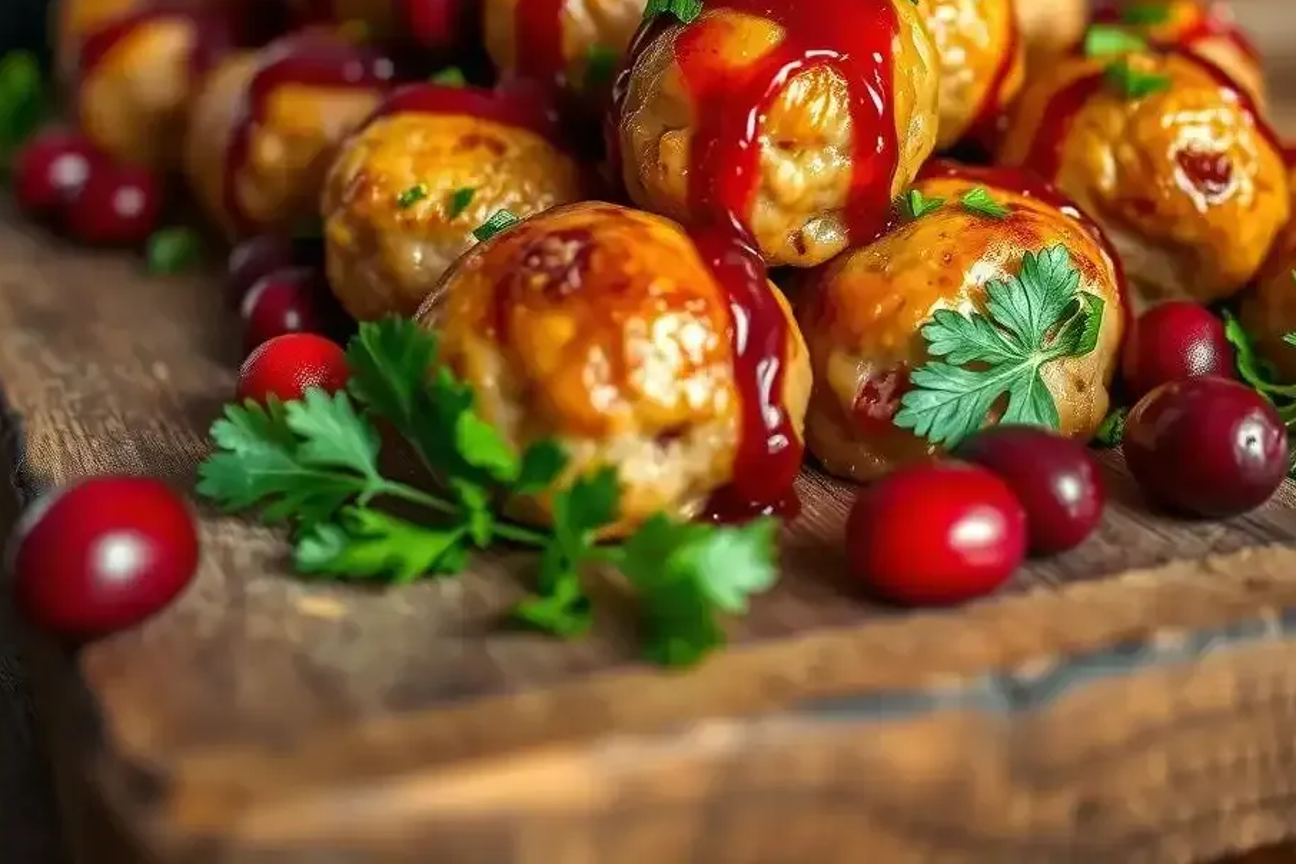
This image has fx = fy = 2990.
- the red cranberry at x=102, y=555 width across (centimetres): 1.4
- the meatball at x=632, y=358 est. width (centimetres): 3.8
